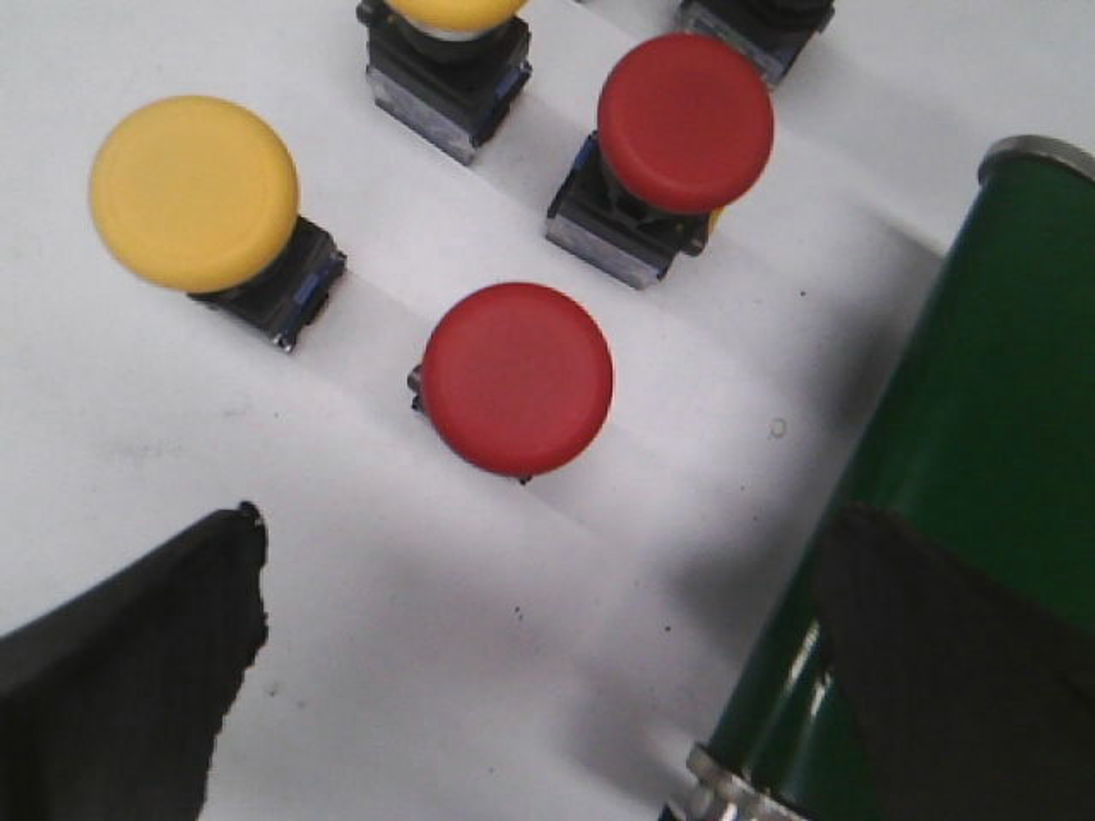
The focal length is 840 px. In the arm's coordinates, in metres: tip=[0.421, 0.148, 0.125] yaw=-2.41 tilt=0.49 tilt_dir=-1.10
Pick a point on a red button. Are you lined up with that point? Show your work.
Red button: at (519, 360)
Going straight down, the gripper lands at: (472, 542)
Offset right in the picture: about 0.001 m
Offset up in the picture: about 0.042 m
Picture right, in the arm's axes = (cos(yaw), sin(yaw)) = (cos(-2.41), sin(-2.41)) = (-0.744, -0.668)
Picture up, in the arm's axes = (-sin(yaw), cos(yaw)) = (0.668, -0.744)
Move = offset right * picture right + offset up * picture up = 0.001 * (-0.744, -0.668) + 0.042 * (0.668, -0.744) = (0.027, -0.032) m
New position = tip + move = (0.421, 0.148) + (0.027, -0.032) = (0.448, 0.116) m
Length of the move = sqrt(0.027^2 + (-0.032)^2) = 0.042 m
Lined up (within 0.02 m)? 0.042 >= 0.02, so no
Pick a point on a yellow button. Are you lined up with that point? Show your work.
Yellow button: at (195, 195)
Going straight down, the gripper lands at: (472, 542)
Offset right in the picture: about -0.062 m
Offset up in the picture: about 0.070 m
Picture right, in the arm's axes = (cos(yaw), sin(yaw)) = (cos(-2.41), sin(-2.41)) = (-0.744, -0.668)
Picture up, in the arm's axes = (-sin(yaw), cos(yaw)) = (0.668, -0.744)
Move = offset right * picture right + offset up * picture up = -0.062 * (-0.744, -0.668) + 0.070 * (0.668, -0.744) = (0.093, -0.011) m
New position = tip + move = (0.421, 0.148) + (0.093, -0.011) = (0.514, 0.137) m
Length of the move = sqrt(0.093^2 + (-0.011)^2) = 0.094 m
Lined up (within 0.02 m)? 0.094 >= 0.02, so no
